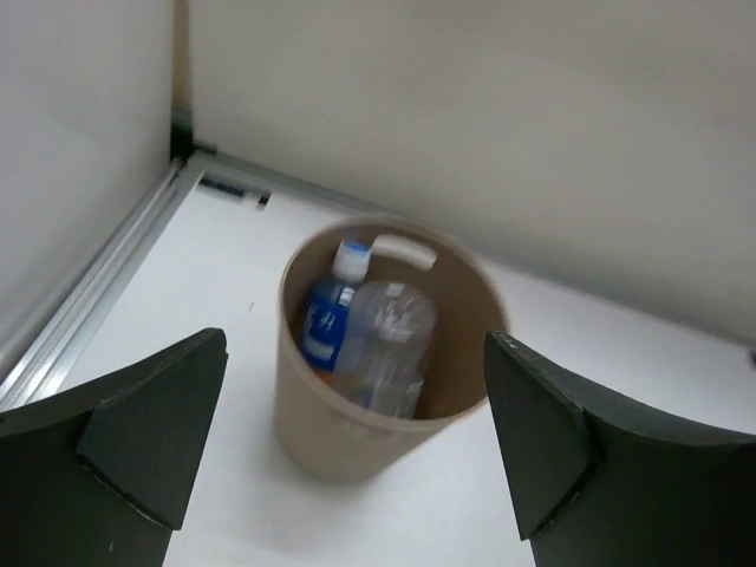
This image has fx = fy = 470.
The depth of the bin located at (356, 443) is 39 cm.
